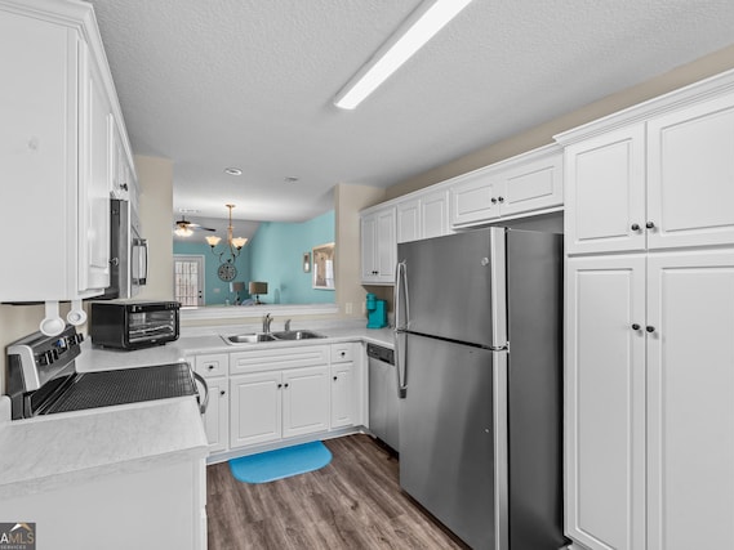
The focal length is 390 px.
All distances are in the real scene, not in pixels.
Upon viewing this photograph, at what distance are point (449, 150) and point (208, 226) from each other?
6.47 meters

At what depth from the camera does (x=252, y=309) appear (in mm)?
3664

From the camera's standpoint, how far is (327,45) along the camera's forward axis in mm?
1689

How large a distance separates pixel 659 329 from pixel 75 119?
2.24 meters

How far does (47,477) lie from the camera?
39.7 inches

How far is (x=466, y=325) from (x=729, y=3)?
63.6 inches

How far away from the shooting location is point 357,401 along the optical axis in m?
3.43

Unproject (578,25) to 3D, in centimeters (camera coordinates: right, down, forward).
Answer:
(84, -100, 156)

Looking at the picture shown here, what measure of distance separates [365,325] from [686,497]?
2954mm

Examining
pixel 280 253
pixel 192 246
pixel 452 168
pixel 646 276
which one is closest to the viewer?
pixel 646 276

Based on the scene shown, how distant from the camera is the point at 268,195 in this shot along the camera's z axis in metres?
4.74

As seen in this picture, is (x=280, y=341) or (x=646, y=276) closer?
(x=646, y=276)

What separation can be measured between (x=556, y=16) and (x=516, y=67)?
37cm

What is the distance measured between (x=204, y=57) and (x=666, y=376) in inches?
95.6

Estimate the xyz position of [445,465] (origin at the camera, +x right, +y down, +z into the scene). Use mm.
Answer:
(432, 1048, 2149)

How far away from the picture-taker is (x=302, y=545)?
2058 millimetres

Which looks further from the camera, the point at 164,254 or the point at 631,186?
the point at 164,254

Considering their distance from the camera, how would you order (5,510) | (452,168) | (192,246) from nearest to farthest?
(5,510), (452,168), (192,246)

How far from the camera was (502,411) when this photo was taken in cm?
186

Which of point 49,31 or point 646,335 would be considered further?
point 646,335

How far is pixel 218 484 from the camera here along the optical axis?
2637 mm

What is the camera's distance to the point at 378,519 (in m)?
2.26

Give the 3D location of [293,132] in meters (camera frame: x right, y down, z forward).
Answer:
(-0.50, -0.98, 2.68)
